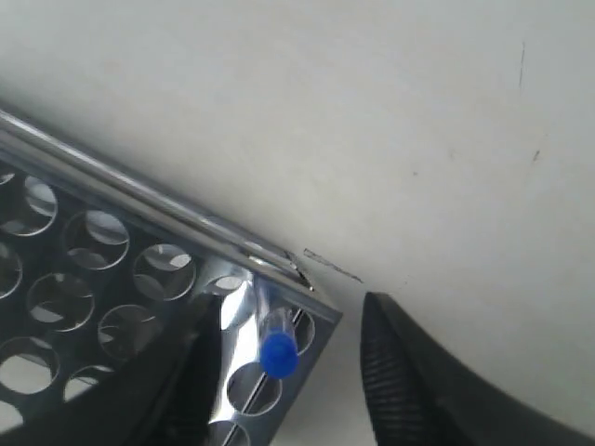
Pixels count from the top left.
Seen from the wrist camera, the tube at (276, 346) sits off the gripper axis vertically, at 0.022 metres down.
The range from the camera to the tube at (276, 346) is 0.147 metres.
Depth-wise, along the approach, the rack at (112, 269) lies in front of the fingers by 0.044 metres.
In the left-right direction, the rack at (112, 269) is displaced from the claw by 0.064 metres to the left.
